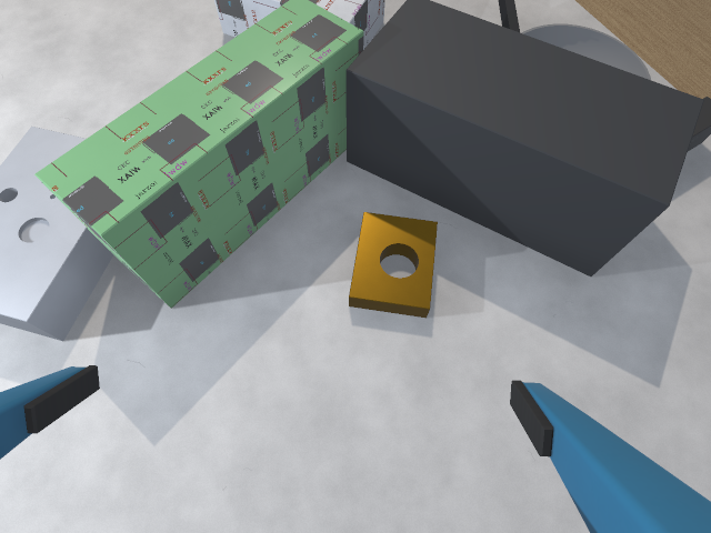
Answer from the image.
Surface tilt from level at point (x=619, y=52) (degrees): 62
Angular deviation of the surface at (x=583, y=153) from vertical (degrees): 90
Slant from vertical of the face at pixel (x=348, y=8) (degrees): 90
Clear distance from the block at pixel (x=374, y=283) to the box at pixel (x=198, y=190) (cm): 7
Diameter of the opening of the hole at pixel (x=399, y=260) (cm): 3
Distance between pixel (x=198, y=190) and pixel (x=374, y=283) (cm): 16
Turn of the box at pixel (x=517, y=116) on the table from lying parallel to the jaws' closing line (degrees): 28
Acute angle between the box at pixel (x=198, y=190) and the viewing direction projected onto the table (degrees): 39
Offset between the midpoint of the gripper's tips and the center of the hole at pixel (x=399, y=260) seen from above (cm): 16
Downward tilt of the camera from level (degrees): 63
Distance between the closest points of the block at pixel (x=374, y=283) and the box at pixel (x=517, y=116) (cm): 3
